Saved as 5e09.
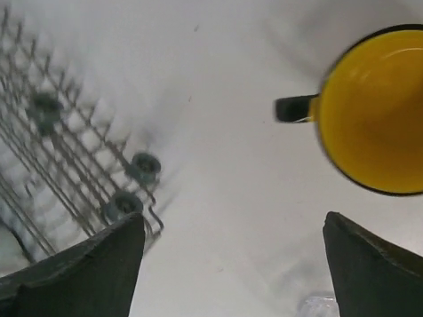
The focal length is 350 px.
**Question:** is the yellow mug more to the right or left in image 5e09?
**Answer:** right

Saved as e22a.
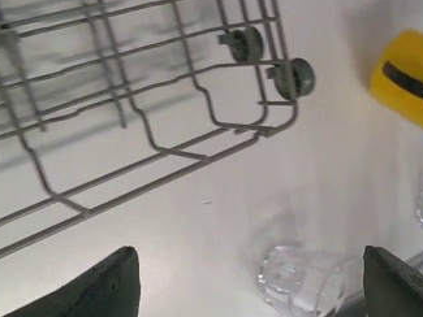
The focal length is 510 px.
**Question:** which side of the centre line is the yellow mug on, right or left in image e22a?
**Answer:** right

